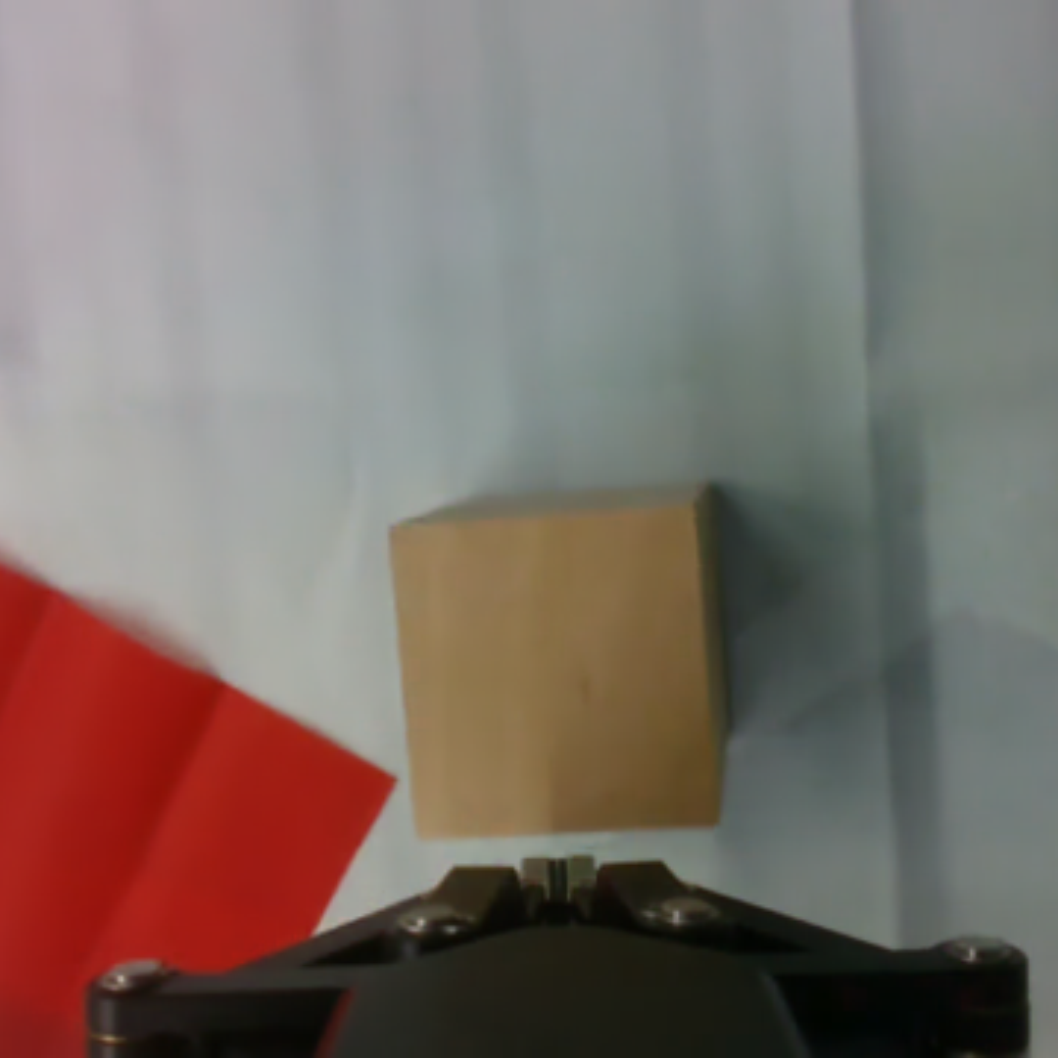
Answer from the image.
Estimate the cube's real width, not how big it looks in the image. about 6.0cm
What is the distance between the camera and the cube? about 24.6cm
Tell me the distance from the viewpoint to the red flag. about 31.9cm
